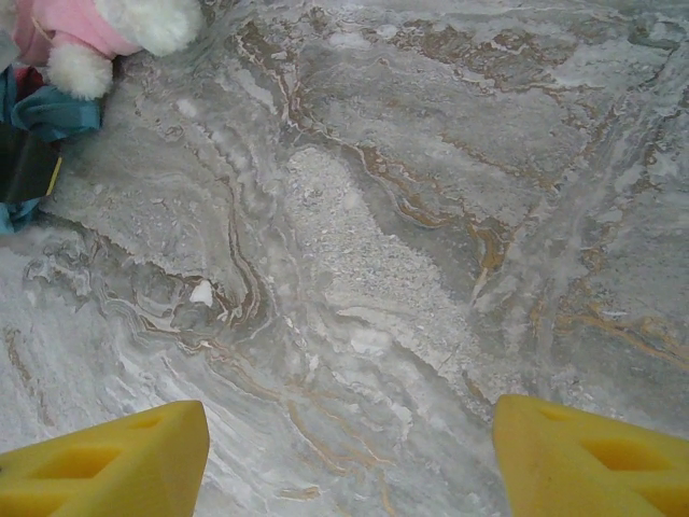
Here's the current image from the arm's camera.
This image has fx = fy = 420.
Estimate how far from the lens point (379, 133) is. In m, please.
approximately 0.284 m
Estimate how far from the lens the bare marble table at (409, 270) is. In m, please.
approximately 0.246 m
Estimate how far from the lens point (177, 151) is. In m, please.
approximately 0.361 m
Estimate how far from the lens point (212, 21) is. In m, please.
approximately 0.397 m
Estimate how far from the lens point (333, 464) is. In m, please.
approximately 0.230 m
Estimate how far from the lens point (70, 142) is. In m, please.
approximately 0.433 m
